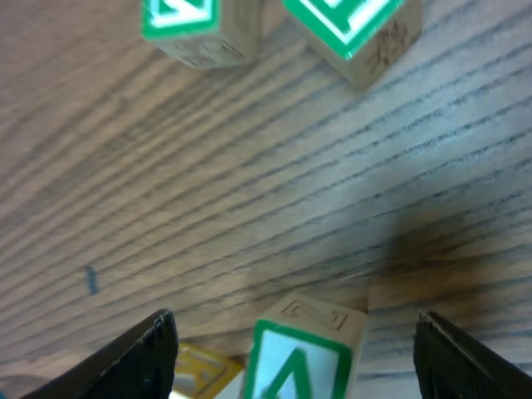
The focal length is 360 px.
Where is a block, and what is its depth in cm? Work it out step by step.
Pixel: (308, 336)
Endpoints: (253, 343), (358, 361)
Apparent size = sqrt((358 - 253)^2 + (361 - 343)^2) = 107 px
Real size: about 3.0 cm
Depth = focal length * real size / apparent size = 360 * 3.0 / 107 = 10.1 cm
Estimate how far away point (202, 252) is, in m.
0.15
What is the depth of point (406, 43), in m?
0.12
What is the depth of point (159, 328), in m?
0.08
